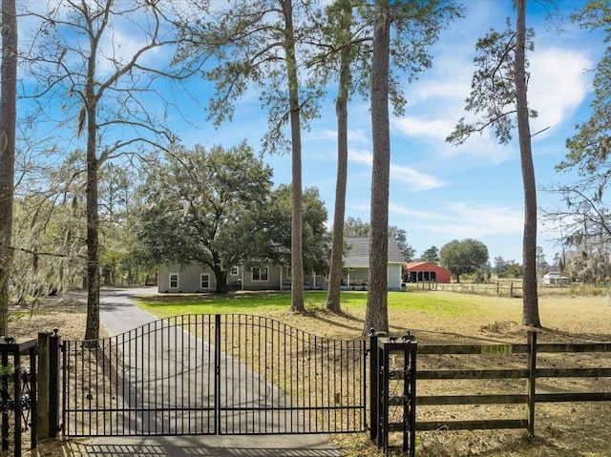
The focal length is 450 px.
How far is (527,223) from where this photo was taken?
13.9 m

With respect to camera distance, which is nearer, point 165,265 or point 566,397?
point 566,397

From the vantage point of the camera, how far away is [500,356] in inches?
387

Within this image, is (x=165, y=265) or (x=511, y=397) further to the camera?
(x=165, y=265)

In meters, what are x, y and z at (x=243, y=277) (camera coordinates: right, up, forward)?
(-5.29, -4.19, 38.34)

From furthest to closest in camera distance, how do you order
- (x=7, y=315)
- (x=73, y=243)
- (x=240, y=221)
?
(x=240, y=221) → (x=73, y=243) → (x=7, y=315)

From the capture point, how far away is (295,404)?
21.7 feet

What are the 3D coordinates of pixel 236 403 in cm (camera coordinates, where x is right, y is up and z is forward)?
(-102, -258, 660)

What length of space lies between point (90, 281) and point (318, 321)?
25.1 feet

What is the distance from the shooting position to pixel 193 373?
8.51m

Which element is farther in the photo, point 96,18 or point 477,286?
point 477,286

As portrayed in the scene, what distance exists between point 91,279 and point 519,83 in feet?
44.4

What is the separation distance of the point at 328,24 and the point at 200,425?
1126cm

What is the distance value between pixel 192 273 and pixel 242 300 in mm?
12022

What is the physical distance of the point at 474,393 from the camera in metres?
7.23

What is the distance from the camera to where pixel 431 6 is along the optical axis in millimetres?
9930

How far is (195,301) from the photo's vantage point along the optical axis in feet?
86.7

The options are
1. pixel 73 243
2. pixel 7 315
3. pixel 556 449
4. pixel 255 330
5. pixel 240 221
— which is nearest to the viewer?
pixel 556 449

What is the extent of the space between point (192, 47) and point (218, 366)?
807 cm

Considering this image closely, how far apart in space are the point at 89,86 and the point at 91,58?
2.27ft

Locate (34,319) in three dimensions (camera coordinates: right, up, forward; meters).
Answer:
(-9.61, -3.22, 15.84)

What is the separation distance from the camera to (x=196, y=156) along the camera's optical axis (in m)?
10.9

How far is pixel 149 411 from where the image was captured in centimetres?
577
